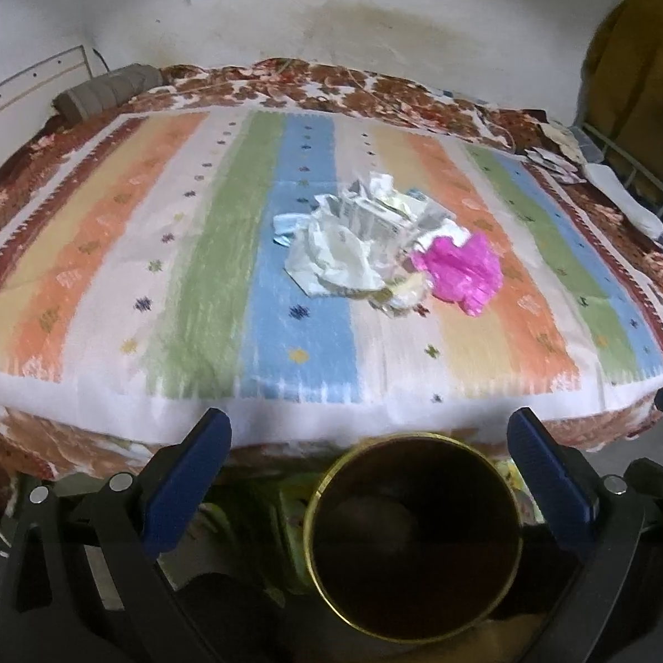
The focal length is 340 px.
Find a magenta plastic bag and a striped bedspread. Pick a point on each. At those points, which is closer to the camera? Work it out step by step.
Magenta plastic bag: pixel (466, 273), depth ≈ 41.3 cm
Striped bedspread: pixel (135, 298), depth ≈ 33.4 cm
Compare the depths: 33.4 < 41.3
Closer to the camera: striped bedspread
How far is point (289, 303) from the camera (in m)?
0.383
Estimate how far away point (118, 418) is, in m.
0.269
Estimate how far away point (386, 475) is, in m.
0.477
